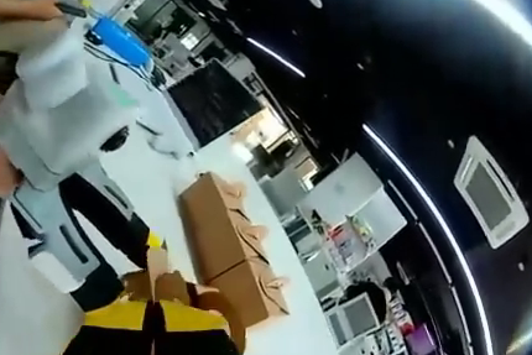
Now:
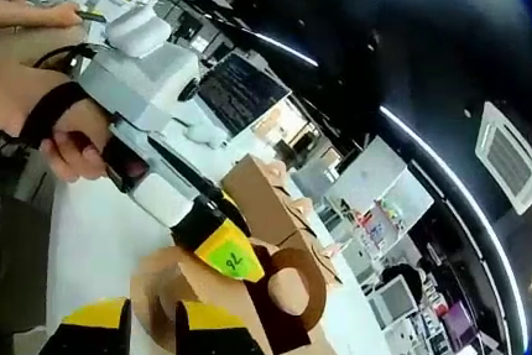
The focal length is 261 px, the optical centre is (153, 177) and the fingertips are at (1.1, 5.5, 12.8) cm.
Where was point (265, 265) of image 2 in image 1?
[194, 302]
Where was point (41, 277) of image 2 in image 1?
out of view
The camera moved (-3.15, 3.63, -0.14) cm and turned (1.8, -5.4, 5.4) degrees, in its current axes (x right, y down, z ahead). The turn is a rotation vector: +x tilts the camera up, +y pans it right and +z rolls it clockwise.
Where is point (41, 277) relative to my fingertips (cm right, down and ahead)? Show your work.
Match in image 1: out of view, so can't triangulate
Depth by eye ≈ 29.1 cm
Right of the camera ≈ -14.1 cm
Down from the camera ≈ 12.6 cm
From the fingertips = (right, down, depth) − fingertips = (-14.1, 12.6, 29.1) − (1.1, 5.5, 12.8) = (-15.2, 7.1, 16.3) cm
Between the fingers? no
